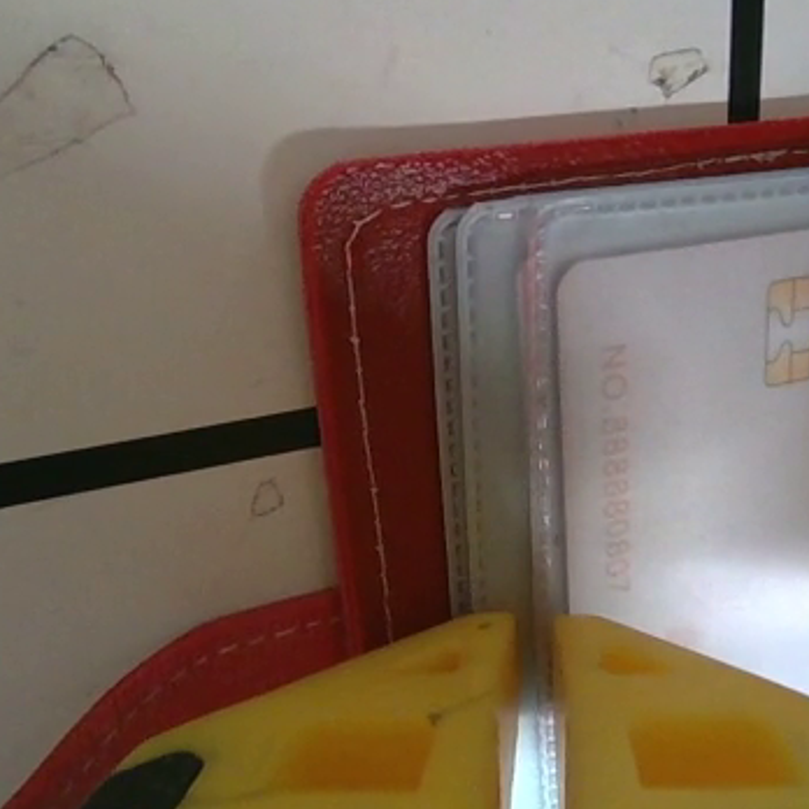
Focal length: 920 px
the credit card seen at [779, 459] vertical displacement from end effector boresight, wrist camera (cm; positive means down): -1.7
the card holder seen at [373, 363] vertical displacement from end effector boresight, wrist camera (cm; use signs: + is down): -3.3
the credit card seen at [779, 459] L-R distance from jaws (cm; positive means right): +2.6
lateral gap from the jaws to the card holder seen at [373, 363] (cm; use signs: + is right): -1.4
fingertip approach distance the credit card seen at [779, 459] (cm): 1.1
